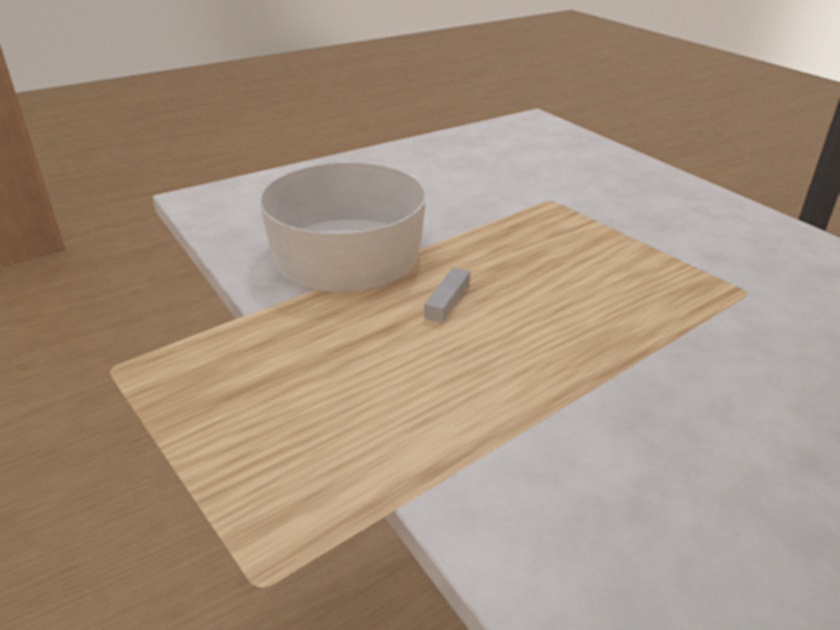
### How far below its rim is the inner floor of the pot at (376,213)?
3.3 in

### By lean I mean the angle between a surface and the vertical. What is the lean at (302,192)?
5°

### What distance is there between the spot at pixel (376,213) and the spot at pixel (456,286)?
9.3 in

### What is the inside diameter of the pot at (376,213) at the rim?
8.3 in

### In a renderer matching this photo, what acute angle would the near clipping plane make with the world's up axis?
35°

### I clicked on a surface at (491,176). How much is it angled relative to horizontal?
0°

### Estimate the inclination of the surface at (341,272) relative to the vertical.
7°

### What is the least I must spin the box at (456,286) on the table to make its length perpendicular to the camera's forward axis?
67°

